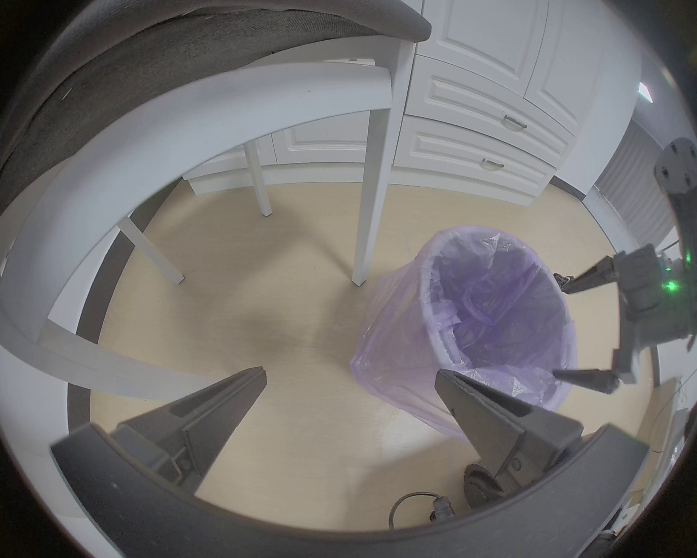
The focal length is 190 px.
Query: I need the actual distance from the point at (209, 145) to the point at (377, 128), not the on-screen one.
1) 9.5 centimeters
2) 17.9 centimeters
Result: 2) 17.9 centimeters
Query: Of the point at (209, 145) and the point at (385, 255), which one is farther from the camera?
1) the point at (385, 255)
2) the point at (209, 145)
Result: 1) the point at (385, 255)
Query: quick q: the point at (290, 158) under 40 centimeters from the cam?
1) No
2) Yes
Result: 1) No
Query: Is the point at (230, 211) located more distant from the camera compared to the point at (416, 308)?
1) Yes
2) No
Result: 1) Yes
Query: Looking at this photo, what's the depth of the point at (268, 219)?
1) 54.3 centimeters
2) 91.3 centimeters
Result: 1) 54.3 centimeters
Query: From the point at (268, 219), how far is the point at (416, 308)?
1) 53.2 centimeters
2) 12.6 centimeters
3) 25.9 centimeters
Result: 1) 53.2 centimeters
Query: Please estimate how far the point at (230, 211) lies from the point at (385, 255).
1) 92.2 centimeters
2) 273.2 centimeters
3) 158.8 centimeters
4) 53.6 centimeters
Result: 4) 53.6 centimeters
